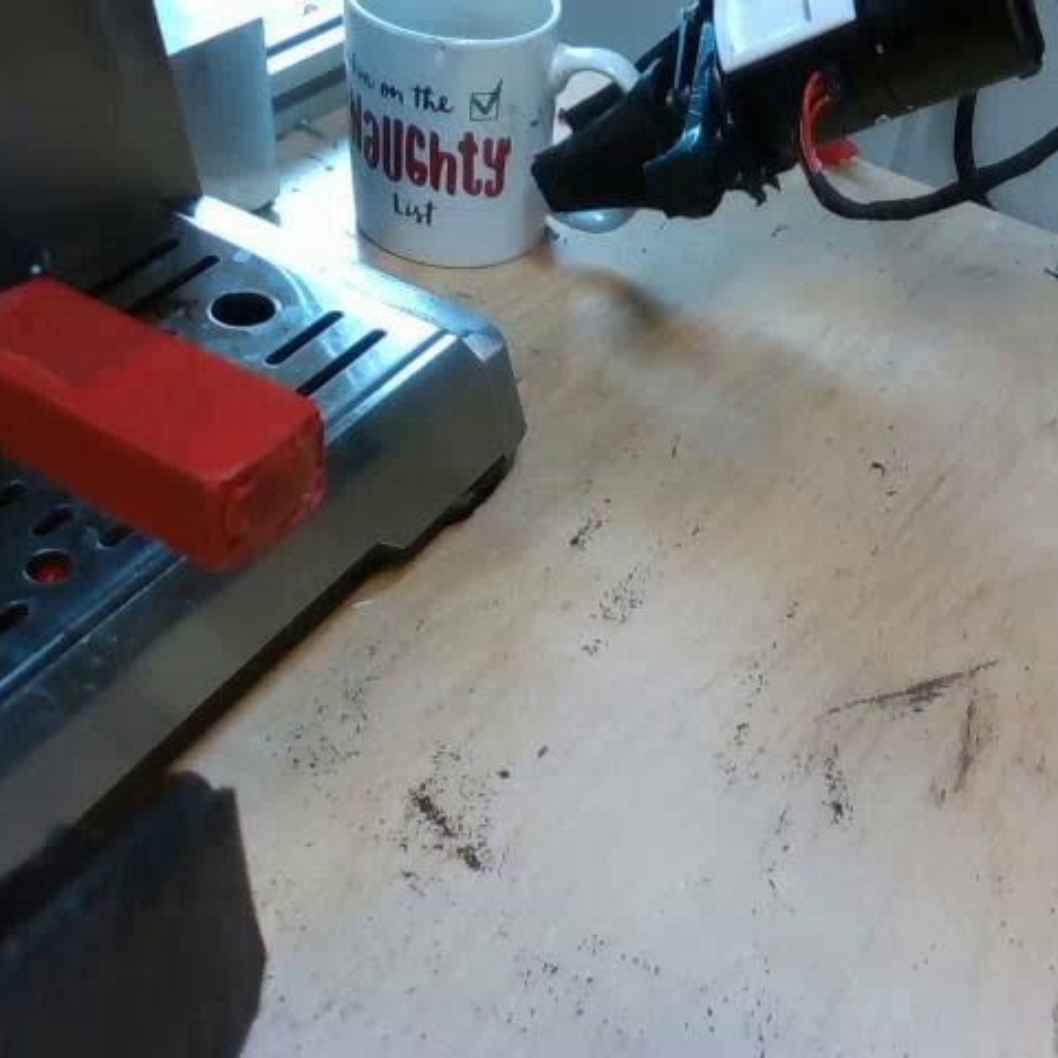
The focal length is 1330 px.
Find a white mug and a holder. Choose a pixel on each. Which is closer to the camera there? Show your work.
White mug: pixel (446, 133), depth ≈ 50.2 cm
Holder: pixel (153, 430), depth ≈ 16.7 cm
Comparison: 16.7 < 50.2
Answer: holder
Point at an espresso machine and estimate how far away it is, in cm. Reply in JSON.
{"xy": [351, 386], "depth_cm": 38.6}
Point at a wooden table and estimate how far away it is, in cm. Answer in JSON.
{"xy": [858, 574], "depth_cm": 45.0}
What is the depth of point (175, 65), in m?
0.477
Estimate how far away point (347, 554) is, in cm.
38.3
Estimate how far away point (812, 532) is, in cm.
46.2
